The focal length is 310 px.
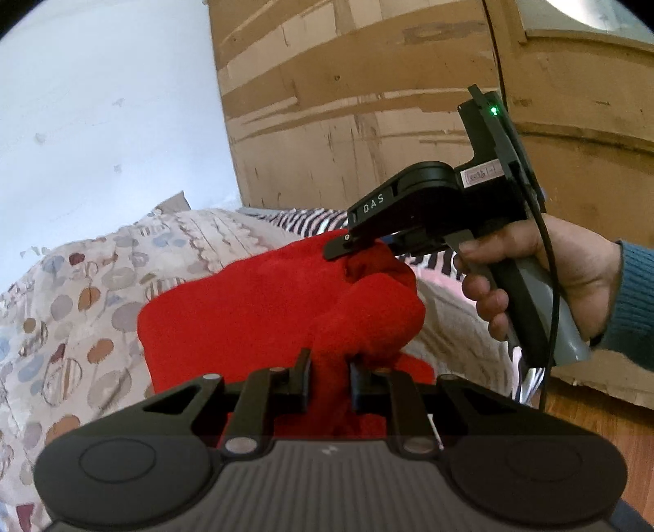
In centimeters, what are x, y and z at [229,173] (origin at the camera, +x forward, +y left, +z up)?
(145.9, 53.2, 57.9)

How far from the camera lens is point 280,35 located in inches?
32.86

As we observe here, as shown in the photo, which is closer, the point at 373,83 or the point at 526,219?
the point at 526,219

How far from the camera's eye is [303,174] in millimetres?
1101

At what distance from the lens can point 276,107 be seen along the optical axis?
1038 mm

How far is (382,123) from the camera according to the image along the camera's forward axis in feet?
2.494

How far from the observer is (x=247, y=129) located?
1233mm

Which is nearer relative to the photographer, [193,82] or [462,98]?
[462,98]

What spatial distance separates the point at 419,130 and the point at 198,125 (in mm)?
1131

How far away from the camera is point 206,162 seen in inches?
53.33

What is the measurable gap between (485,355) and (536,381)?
0.309 feet

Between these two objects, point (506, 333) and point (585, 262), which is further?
point (506, 333)

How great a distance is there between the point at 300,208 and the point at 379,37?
2.416ft

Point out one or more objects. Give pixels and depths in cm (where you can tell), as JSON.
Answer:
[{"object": "red garment", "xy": [262, 303]}, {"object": "wooden wardrobe", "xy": [368, 102], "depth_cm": 75.6}, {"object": "blue knitted sleeve", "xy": [634, 303]}]

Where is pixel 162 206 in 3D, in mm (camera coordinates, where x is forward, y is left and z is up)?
(1080, 690, 320)

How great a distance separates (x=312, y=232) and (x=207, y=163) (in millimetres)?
997

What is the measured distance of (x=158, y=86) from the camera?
1062 millimetres

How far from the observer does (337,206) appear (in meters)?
1.041
